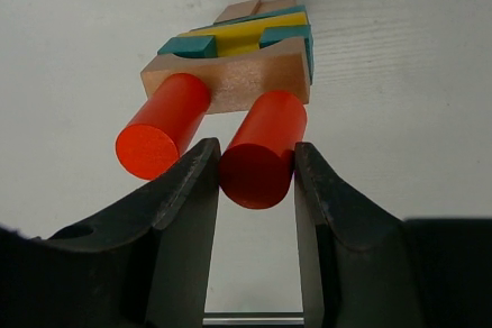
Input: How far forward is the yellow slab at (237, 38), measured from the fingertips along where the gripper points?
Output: 9.5 cm.
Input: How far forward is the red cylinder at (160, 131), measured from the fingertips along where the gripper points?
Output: 0.7 cm.
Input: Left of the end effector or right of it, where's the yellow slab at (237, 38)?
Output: Left.
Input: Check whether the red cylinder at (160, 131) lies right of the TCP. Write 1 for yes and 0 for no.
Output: 0
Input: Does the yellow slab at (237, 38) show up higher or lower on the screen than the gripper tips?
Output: Higher.
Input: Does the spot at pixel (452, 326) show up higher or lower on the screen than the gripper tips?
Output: Lower.
